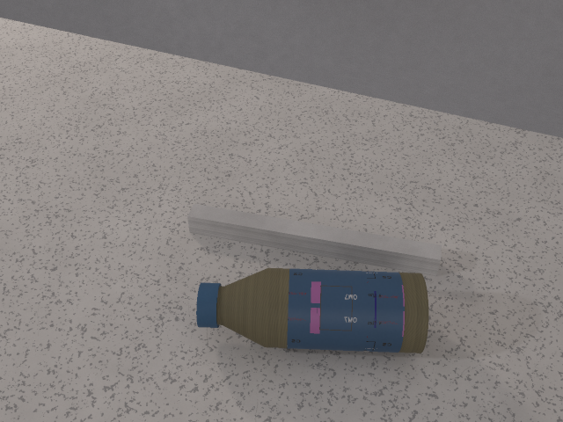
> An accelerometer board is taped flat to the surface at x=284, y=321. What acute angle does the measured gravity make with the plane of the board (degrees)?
32
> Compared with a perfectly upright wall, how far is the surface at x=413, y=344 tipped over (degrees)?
1
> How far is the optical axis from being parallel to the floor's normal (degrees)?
49
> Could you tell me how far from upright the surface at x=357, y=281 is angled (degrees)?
84
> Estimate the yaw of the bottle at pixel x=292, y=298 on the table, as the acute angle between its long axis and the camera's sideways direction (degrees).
2
